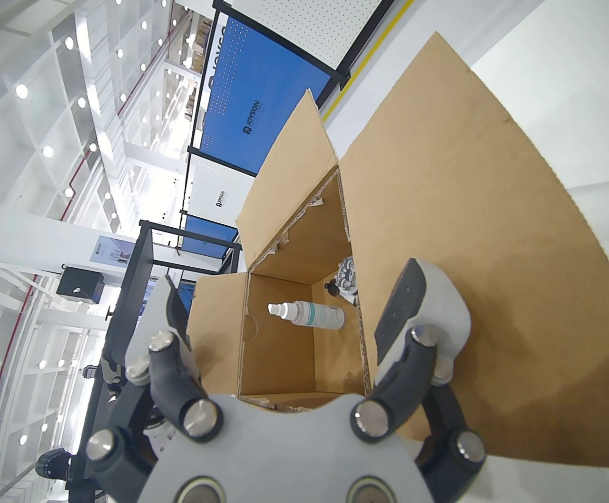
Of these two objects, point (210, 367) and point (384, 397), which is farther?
point (210, 367)

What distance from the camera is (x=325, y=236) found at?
35.6cm

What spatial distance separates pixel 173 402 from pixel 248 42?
2.38m

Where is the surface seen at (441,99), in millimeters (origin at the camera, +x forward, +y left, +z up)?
(140, -94, 102)

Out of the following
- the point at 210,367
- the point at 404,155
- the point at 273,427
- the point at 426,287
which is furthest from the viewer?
the point at 210,367

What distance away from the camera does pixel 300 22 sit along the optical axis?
5.146 feet

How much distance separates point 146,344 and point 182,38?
809.9 cm

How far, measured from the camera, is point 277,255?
0.41 m

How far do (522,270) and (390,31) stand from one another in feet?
7.33

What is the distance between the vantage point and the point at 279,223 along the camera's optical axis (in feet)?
1.17

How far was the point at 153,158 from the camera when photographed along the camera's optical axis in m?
4.87

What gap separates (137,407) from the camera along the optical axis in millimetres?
71

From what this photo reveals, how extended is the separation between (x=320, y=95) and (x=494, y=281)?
2456 millimetres

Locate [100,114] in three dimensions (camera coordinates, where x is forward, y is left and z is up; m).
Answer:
(4.355, 4.016, 2.913)

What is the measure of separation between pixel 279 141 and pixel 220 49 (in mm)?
2084

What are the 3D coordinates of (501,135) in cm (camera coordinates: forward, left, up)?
(10.7, -10.4, 6.1)

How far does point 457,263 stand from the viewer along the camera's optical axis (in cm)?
11.7

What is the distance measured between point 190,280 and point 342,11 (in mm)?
3508

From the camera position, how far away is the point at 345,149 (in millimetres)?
1738

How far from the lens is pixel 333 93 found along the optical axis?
6.820 ft

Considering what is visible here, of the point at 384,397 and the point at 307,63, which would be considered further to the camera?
the point at 307,63

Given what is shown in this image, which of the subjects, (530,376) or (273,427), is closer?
(273,427)

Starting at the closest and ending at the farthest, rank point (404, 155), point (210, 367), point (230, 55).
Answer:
point (404, 155) < point (210, 367) < point (230, 55)
